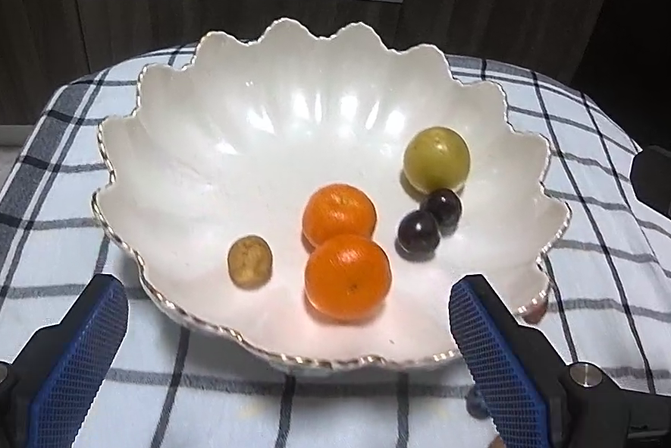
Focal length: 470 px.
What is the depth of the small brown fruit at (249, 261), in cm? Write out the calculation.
True size ≈ 3.0 cm
Endpoints: (249, 235), (249, 289)
Apparent size = 289 - 235 = 54 px
Depth = focal length × true size / apparent size = 470 × 3.0 / 54 = 26.1 cm
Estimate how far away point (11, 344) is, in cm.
21.8
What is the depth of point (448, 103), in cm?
34.5
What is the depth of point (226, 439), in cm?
20.0
